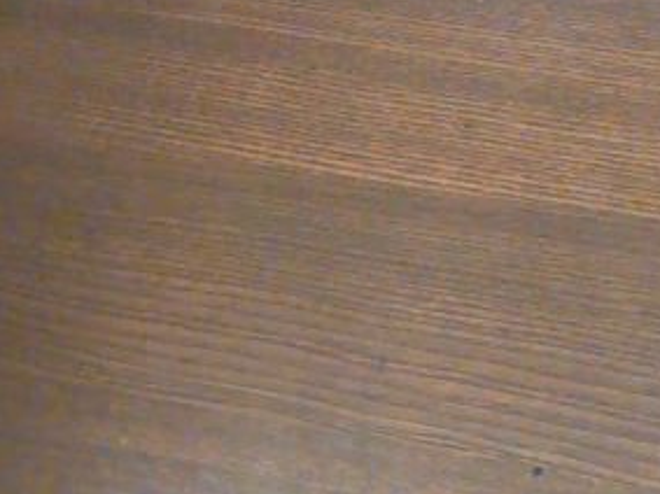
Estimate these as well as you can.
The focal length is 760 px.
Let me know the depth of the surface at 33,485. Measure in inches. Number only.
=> 14.0
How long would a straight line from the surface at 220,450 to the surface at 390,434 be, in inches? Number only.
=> 3.0
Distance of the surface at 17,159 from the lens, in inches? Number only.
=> 14.9
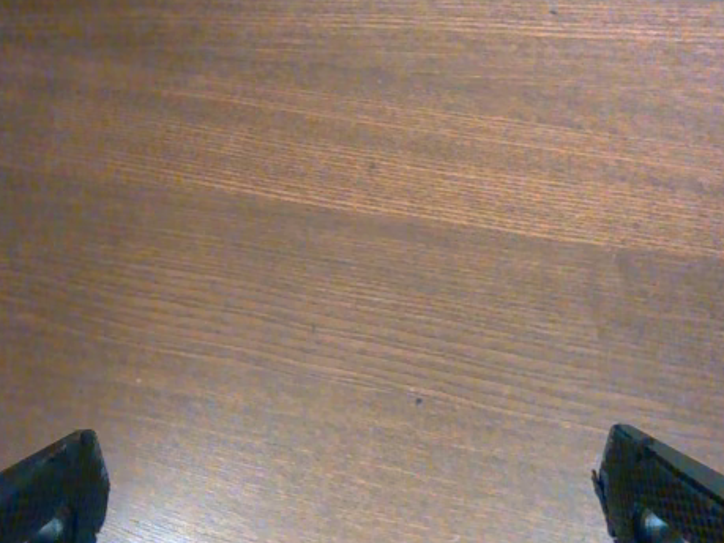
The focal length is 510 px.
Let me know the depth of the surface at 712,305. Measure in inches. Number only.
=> 11.2
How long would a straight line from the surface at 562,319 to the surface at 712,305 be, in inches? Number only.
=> 3.2
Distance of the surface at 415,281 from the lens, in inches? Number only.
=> 12.2
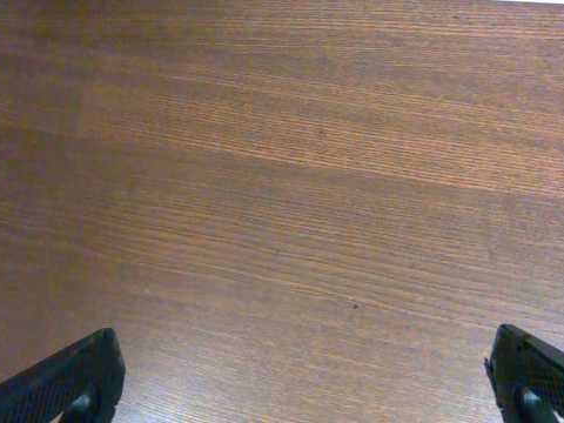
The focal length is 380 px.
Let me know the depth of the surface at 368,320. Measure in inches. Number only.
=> 11.7
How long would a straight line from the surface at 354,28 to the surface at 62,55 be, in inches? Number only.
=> 10.9
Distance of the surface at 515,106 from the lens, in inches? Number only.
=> 11.1
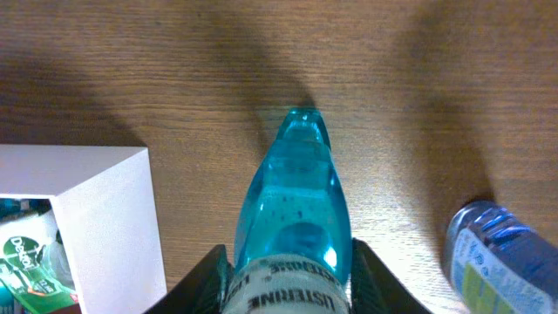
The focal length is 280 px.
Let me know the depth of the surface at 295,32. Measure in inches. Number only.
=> 7.5
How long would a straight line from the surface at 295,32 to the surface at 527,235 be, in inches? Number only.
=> 7.9
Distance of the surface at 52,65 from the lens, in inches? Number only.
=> 8.0
